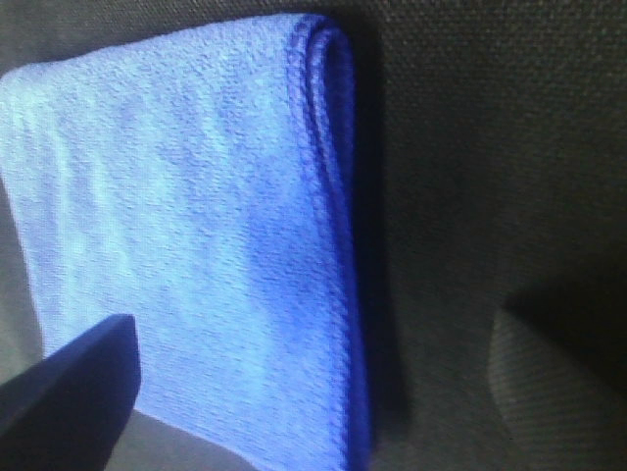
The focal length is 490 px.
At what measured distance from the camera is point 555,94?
0.090 m

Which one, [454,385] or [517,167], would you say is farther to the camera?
[454,385]

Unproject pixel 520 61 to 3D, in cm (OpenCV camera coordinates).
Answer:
(3.8, -2.9, 9.2)

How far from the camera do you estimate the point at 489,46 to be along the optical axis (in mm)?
94

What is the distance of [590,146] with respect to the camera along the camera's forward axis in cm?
8.9

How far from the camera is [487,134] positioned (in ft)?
0.321

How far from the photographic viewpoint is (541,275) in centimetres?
9.9

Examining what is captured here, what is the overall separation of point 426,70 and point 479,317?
0.055 meters

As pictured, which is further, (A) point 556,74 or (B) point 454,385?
(B) point 454,385

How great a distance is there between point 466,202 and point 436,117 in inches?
0.75

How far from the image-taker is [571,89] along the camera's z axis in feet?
0.289

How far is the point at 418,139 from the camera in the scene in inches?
4.17

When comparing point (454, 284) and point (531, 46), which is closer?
point (531, 46)

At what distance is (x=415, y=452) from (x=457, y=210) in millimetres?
67

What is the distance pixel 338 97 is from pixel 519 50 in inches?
1.44

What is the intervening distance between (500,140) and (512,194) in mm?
11

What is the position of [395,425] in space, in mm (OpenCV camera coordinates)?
(22, 55, 131)

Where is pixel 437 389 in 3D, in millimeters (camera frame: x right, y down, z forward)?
(30, 42, 120)

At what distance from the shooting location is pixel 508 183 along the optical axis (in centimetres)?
9.8

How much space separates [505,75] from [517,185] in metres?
0.021

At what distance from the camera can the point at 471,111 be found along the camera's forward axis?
99mm
